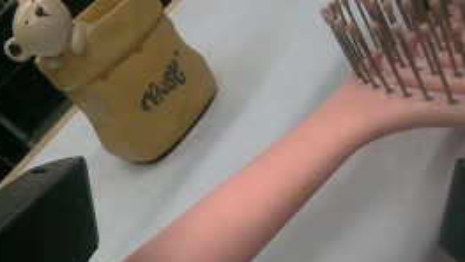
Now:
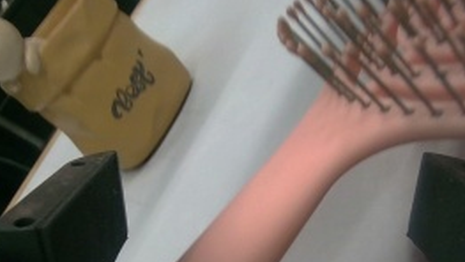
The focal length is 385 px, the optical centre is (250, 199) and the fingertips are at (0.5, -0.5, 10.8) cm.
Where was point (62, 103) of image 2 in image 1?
[96, 87]
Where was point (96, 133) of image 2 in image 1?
[122, 122]
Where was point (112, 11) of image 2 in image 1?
[157, 10]
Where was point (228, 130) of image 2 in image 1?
[254, 136]
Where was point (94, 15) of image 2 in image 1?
[141, 10]
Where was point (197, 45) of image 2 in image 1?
[225, 57]
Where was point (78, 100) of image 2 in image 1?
[112, 86]
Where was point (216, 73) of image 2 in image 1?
[243, 85]
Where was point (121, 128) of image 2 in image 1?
[147, 120]
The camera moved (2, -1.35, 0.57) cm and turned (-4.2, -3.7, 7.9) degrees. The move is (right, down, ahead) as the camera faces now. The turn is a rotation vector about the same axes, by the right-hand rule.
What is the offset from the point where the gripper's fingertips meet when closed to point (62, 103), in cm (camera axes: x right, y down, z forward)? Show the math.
In image 1: (96, 87)
Lens distortion: small
Corrected for the turn = (96, 87) rotated by (4.2, 3.7, -7.9) degrees = (105, 80)
Parallax in x = 105 − 62 = 43 px
Pixels from centre = 105 − 250 = -145 px
Depth = (focal length × move right − pixels from centre × move ahead) / parallax = (385 × 2 − (-145) × 0.57) / 43 = (770 − (-82.65)) / 43 = 852.65 / 43 = 19.8 cm
Right of the camera = (x − centre x) × depth / focal length = (62 − 250) × 19.8 / 385 = -9.7 cm
Down from the camera = (y − centre y) × depth / focal length = (103 − 199) × 19.8 / 385 = -4.9 cm
Offset = (right, down, depth) − fingertips = (-9.7, -4.9, 19.8) − (0.5, -0.5, 10.8) = (-10.2, -4.4, 9.0) cm
Between the fingers? no
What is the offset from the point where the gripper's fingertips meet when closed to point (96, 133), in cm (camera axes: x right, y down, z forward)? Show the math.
In image 1: (122, 122)
Lens distortion: small
Corrected for the turn = (122, 122) rotated by (4.2, 3.7, -7.9) degrees = (136, 111)
Parallax in x = 136 − 96 = 40 px
Pixels from centre = 136 − 250 = -114 px
Depth = (focal length × move right − pixels from centre × move ahead) / parallax = (385 × 2 − (-114) × 0.57) / 40 = (770 − (-64.98)) / 40 = 834.98 / 40 = 20.9 cm
Right of the camera = (x − centre x) × depth / focal length = (96 − 250) × 20.9 / 385 = -8.4 cm
Down from the camera = (y − centre y) × depth / focal length = (133 − 199) × 20.9 / 385 = -3.6 cm
Offset = (right, down, depth) − fingertips = (-8.4, -3.6, 20.9) − (0.5, -0.5, 10.8) = (-8.9, -3.1, 10.1) cm
Between the fingers? no
